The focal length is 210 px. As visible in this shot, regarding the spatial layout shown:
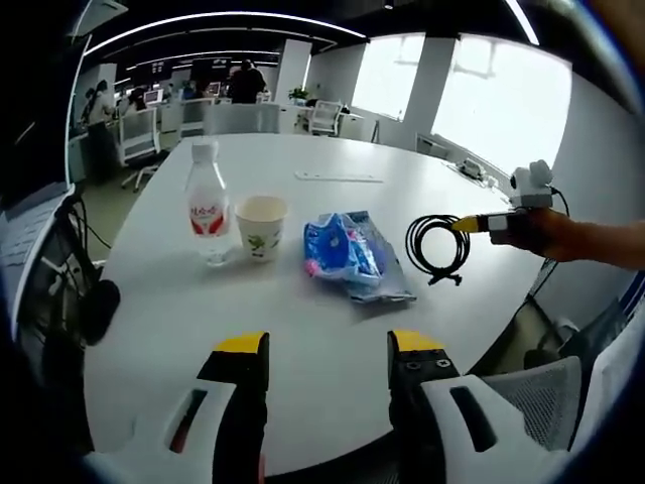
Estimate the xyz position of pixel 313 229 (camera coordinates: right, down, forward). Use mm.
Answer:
(-25, -19, 361)

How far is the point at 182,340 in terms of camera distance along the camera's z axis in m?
0.183

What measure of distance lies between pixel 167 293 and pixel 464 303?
472mm

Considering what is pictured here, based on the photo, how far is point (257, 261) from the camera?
30.3 centimetres

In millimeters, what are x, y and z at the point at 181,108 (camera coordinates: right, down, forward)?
(-1668, -1498, 1635)

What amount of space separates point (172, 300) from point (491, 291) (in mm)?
570

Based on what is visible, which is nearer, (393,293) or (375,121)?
(393,293)

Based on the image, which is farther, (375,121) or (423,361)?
(375,121)

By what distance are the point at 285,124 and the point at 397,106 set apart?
195.3 cm

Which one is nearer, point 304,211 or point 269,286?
point 269,286

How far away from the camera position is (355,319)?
0.263 m

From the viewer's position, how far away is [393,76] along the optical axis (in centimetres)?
293.0

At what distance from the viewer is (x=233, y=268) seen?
28.5 cm

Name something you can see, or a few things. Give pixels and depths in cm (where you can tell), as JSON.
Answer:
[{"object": "black cable coil", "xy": [437, 248]}, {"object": "white desk", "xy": [333, 333], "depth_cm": 24.1}]

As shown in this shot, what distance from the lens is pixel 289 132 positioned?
3042 millimetres

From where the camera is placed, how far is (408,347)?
0.295ft

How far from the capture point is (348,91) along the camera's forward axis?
4068mm

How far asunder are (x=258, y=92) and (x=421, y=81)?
8.040ft
